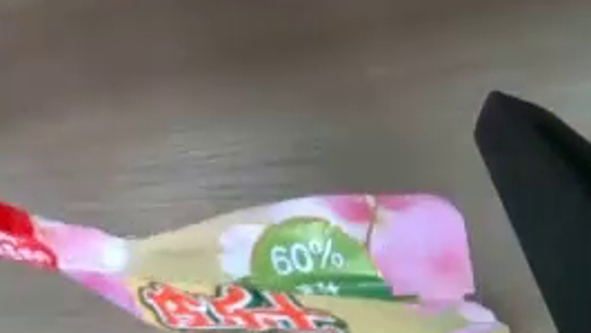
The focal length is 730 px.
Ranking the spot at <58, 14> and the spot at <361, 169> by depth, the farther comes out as the spot at <58, 14>.
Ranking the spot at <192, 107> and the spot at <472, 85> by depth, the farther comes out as the spot at <192, 107>.
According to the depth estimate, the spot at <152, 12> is 45.3cm from the camera.
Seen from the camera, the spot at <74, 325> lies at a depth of 41.9cm.
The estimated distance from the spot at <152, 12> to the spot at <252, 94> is 9.9cm.
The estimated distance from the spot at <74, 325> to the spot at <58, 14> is 21.8cm.
